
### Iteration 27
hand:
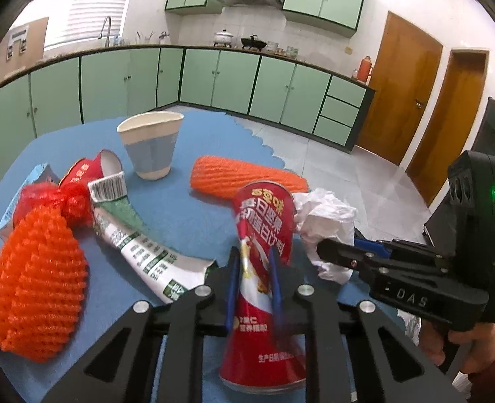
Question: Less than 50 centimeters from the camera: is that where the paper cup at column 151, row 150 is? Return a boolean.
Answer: true

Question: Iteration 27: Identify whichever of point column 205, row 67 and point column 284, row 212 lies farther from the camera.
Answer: point column 205, row 67

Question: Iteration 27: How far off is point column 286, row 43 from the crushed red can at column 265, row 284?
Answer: 274.1 centimeters


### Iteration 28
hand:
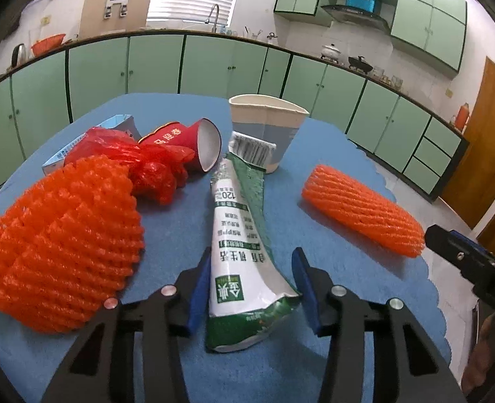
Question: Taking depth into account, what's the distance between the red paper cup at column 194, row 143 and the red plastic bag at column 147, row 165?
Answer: 5.1 centimeters

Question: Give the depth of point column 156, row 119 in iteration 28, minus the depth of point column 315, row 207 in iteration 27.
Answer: 13.7 centimeters

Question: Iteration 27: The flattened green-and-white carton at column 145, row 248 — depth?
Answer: 13.0 centimeters


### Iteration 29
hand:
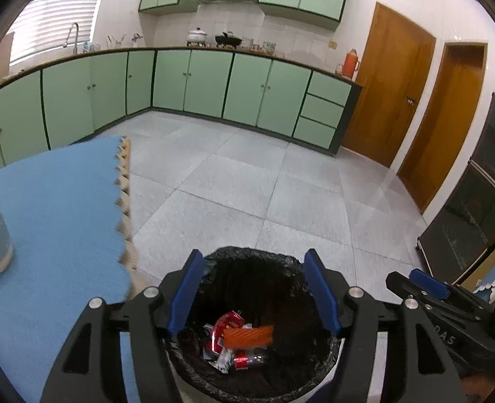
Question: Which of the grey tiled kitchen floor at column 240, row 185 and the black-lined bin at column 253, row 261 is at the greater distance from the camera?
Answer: the grey tiled kitchen floor

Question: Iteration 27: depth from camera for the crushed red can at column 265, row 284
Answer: 9.0 centimeters

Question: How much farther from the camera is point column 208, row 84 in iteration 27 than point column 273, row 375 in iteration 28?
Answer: 193.2 centimeters

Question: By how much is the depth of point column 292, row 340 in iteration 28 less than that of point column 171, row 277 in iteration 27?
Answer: 2.4 centimeters

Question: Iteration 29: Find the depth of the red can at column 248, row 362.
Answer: 42.1 centimeters

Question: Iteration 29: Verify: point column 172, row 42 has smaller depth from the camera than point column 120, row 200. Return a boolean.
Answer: false

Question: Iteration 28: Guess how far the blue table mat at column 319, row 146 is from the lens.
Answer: 30.3 centimeters

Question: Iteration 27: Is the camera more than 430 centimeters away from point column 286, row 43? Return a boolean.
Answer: false

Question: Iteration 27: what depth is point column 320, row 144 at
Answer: 201.8 centimeters

